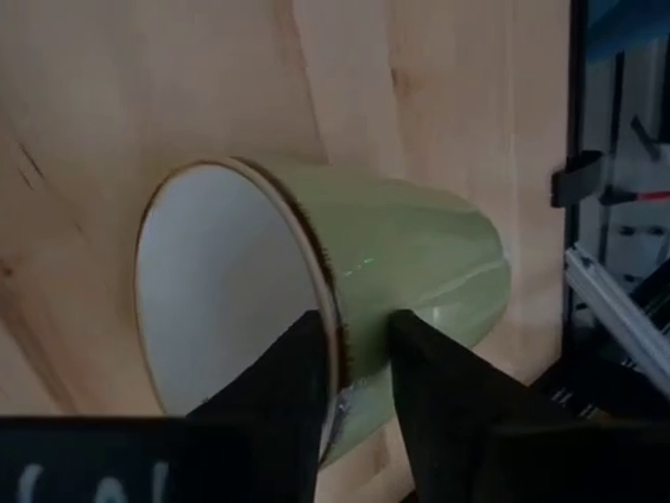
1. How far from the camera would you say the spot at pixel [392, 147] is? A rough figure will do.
around 23 cm
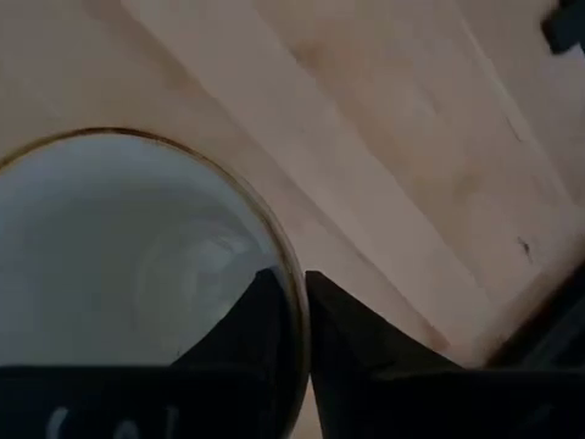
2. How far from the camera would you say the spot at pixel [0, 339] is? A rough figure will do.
around 9 cm
